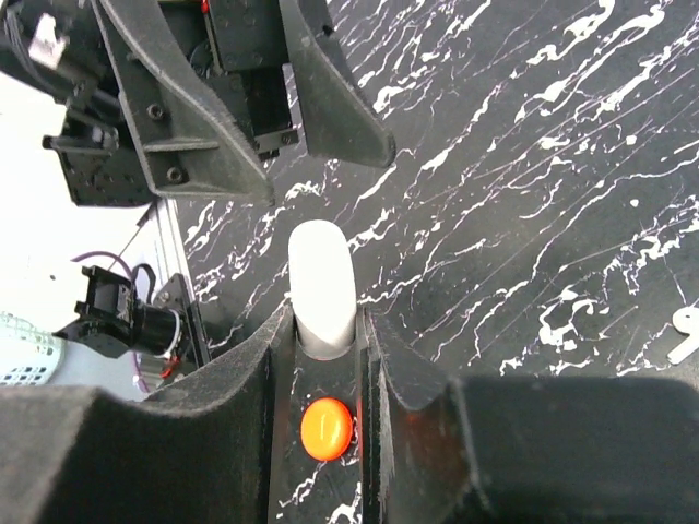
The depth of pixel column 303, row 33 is 21.4 cm.
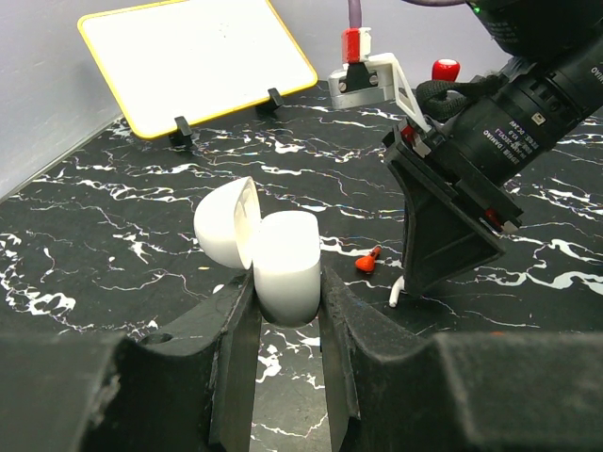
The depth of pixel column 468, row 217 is 23.1 cm.
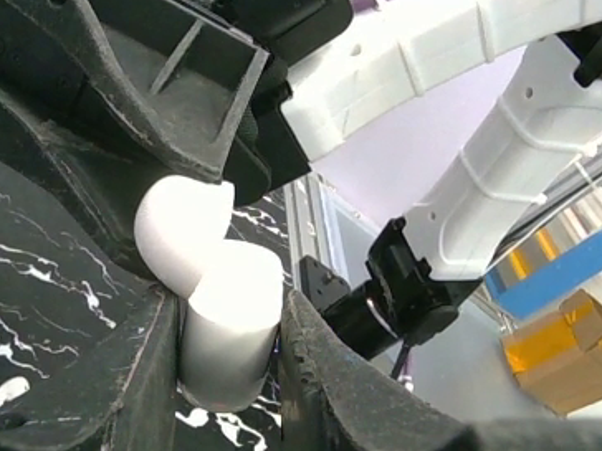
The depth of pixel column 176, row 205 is 13.8 cm.
